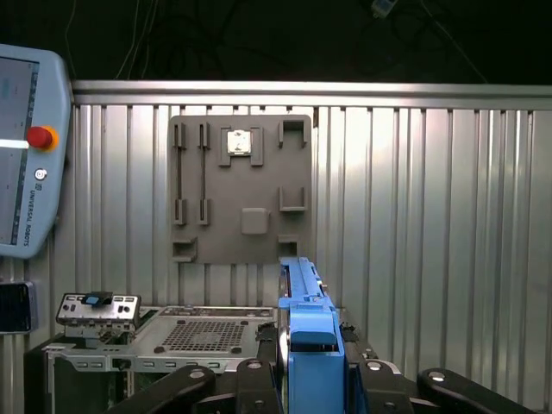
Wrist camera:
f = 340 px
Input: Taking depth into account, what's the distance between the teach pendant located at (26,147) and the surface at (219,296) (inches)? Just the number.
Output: 14
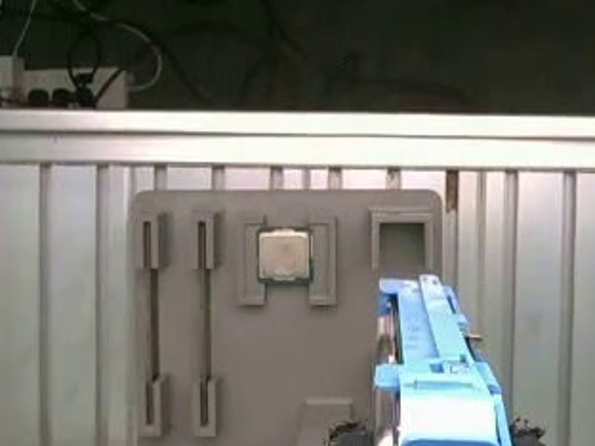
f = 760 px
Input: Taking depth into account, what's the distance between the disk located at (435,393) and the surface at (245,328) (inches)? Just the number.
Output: 15
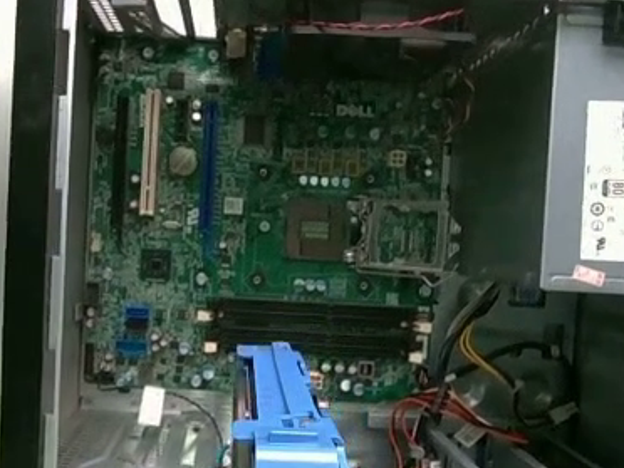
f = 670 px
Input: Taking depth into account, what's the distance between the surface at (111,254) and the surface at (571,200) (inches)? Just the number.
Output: 11
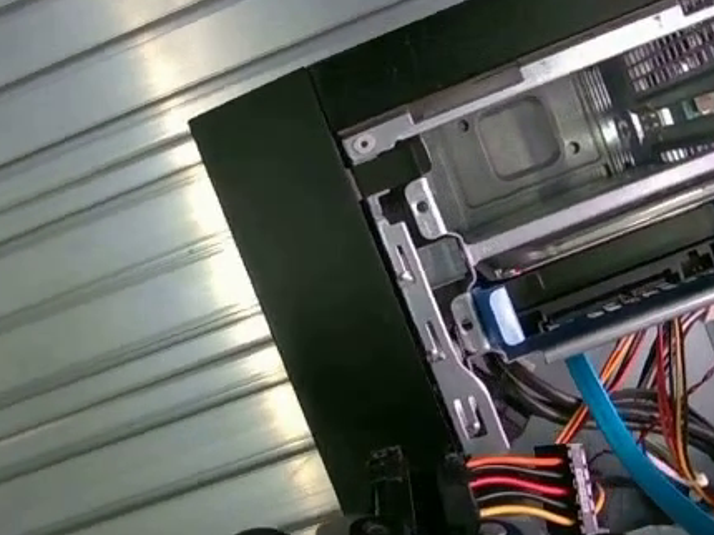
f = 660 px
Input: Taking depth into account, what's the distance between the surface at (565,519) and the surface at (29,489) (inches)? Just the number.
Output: 13
